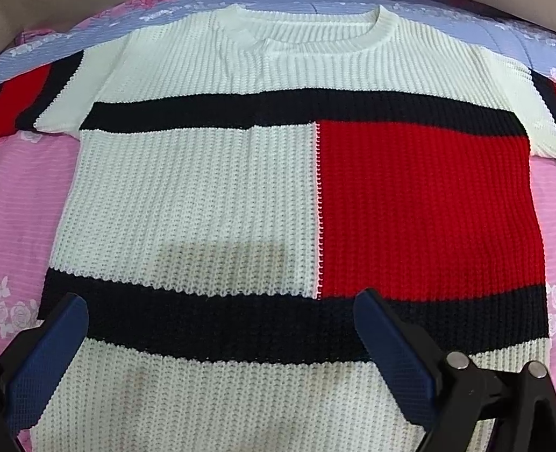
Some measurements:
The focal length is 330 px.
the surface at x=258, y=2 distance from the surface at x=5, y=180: 41.1 centimeters.
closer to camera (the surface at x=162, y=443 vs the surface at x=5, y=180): The surface at x=162, y=443.
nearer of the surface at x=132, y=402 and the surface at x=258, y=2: The surface at x=132, y=402.
